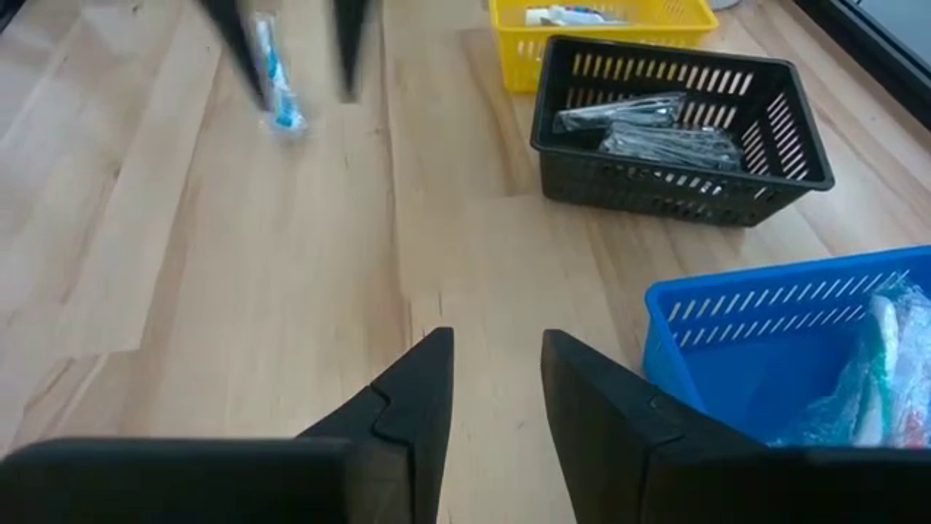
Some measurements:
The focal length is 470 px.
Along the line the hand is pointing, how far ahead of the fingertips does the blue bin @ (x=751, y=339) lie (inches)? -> 4.5
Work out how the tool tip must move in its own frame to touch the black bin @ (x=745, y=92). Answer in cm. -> right: 17.7; up: 5.4; forward: 23.4
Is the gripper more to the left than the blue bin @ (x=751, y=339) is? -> yes
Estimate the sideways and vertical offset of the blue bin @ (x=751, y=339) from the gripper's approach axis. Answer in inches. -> right: 5.4; down: 2.5
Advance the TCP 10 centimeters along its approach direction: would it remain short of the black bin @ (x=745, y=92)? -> yes
